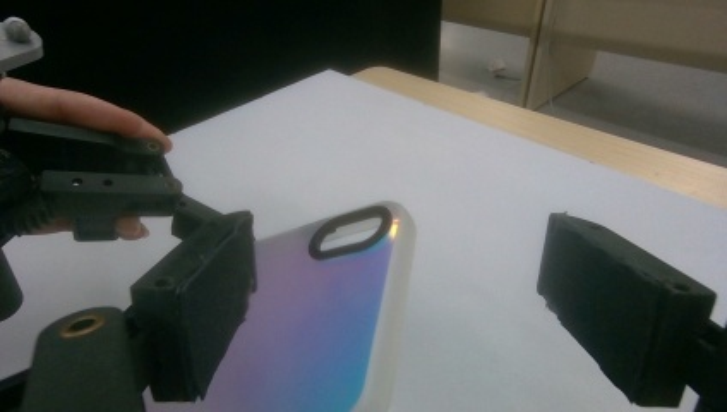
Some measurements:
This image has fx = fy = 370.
**I need the actual distance from the point at (436, 208) to the point at (648, 93), not the on-screen one.**
Measured in 3D, the distance from the point at (436, 208) to the point at (648, 93) is 203.3 cm.

**What depth does the camera see the point at (513, 369) at?**
From the viewpoint of this photo, the point at (513, 369) is 20.2 cm away.

**Work out which of the point at (246, 78) and the point at (182, 72) is closer to the camera.**
When the point at (246, 78) and the point at (182, 72) are compared by distance to the camera, the closer is the point at (182, 72).

**How much farther into the scene does the point at (648, 93) lie than the point at (436, 208)?**
Depth-wise, the point at (648, 93) exceeds the point at (436, 208) by 145.6 cm.

**Which is closest to the camera between the point at (664, 301) and the point at (383, 165)?**
Comparing the point at (664, 301) and the point at (383, 165), the smaller distance from the camera belongs to the point at (664, 301).

**Tell me how far it is between the point at (664, 301) and the point at (246, 78).**
The distance of the point at (664, 301) from the point at (246, 78) is about 121.6 cm.

